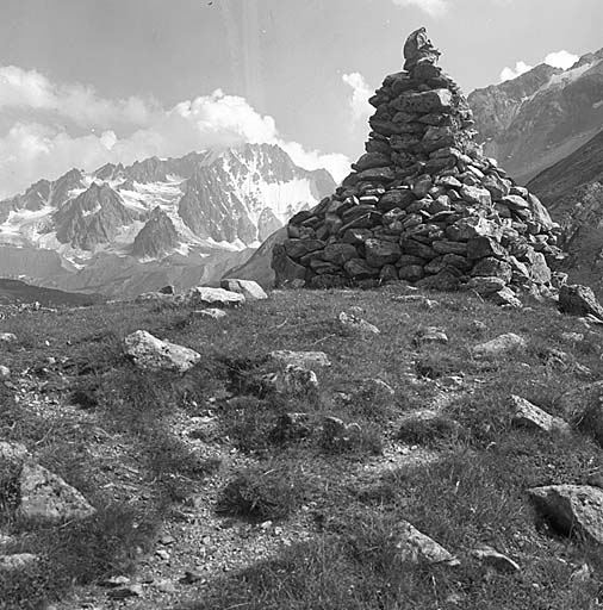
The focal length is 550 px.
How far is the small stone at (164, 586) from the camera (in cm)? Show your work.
Edges: (153, 585), (175, 585)
Real span: about 30.4 cm
Span in the image = 175 - 153 = 22 px
Depth = focal length * real span / span in the image = 550 * 30.4 / 22 = 760.0 cm
